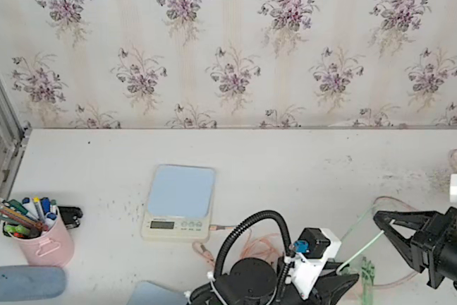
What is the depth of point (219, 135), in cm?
123.2
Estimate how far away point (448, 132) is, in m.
1.258
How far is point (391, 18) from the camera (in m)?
1.063
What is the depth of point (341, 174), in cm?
115.0
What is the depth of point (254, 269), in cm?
61.0
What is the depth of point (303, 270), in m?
0.658
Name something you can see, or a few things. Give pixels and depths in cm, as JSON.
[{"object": "coloured pens", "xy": [27, 217], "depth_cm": 94.0}]
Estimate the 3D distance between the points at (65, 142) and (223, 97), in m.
0.383
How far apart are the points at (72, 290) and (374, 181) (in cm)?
65.8
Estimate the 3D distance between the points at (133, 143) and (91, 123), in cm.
13.0
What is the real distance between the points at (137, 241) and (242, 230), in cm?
51.3
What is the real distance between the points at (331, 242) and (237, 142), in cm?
59.8
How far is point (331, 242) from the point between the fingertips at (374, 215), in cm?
7.6
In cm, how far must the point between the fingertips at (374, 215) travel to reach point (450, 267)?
12.0
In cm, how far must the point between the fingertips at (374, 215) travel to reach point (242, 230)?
20.3
